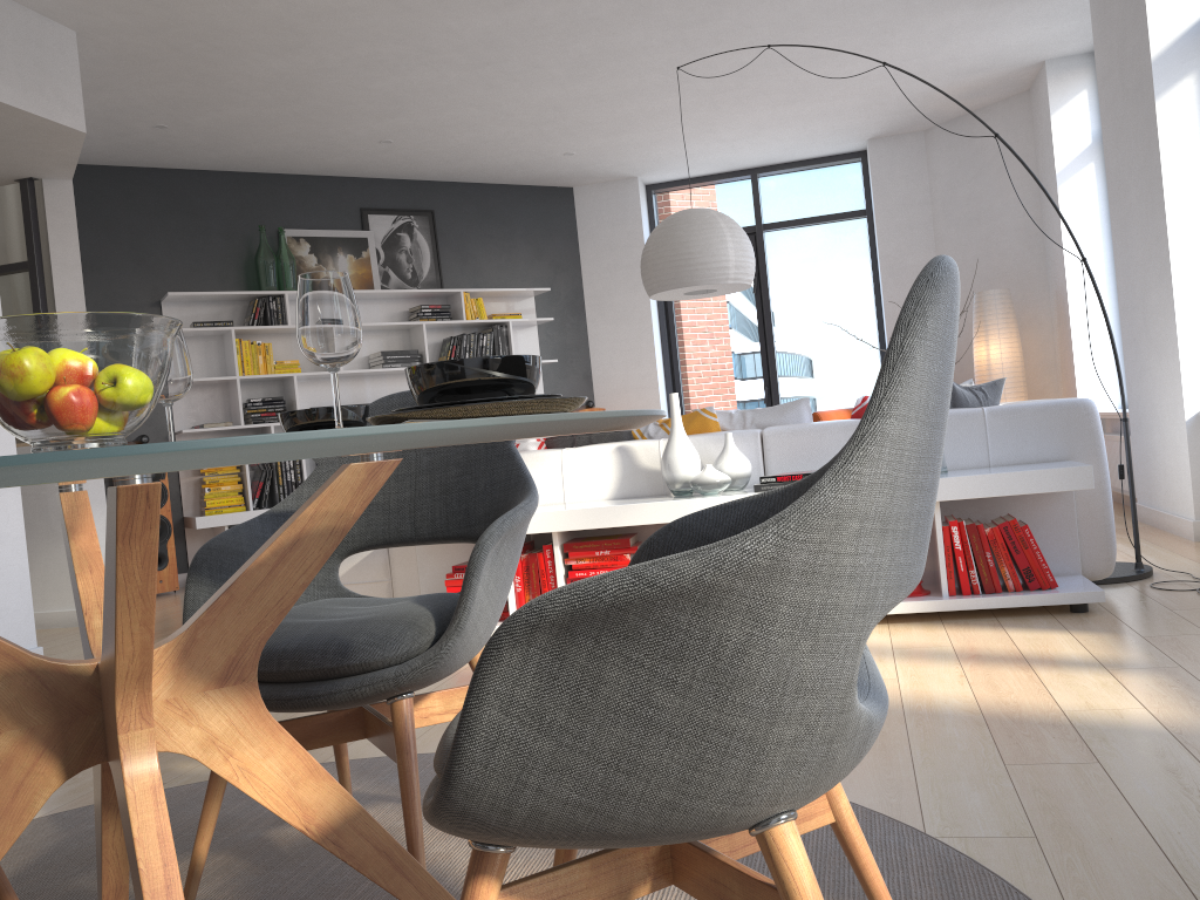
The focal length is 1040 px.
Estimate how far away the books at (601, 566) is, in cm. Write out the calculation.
Opposite edges: (569, 566), (629, 564)
Real size ≈ 23.2 cm
Size in pixels = √((629 − 569)² + (566 − 564)²) = 60 px
Depth = focal length × real size ÷ size in pixels = 1040 × 23.2 ÷ 60 = 402.1 cm
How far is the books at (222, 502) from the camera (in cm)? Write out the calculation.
Opposite edges: (204, 505), (244, 500)
Real size ≈ 28.4 cm
Size in pixels = √((244 − 204)² + (505 − 500)²) = 40 px
Depth = focal length × real size ÷ size in pixels = 1040 × 28.4 ÷ 40 = 738.4 cm
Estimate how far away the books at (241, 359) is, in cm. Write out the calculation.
Opposite edges: (237, 338), (244, 375)
Real size ≈ 26.7 cm
Size in pixels = √((244 − 237)² + (375 − 338)²) = 38 px
Depth = focal length × real size ÷ size in pixels = 1040 × 26.7 ÷ 38 = 730.7 cm
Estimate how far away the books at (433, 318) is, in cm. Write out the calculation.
Opposite edges: (409, 319), (451, 317)
Real size ≈ 33.2 cm
Size in pixels = √((451 − 409)² + (319 − 317)²) = 42 px
Depth = focal length × real size ÷ size in pixels = 1040 × 33.2 ÷ 42 = 822.1 cm
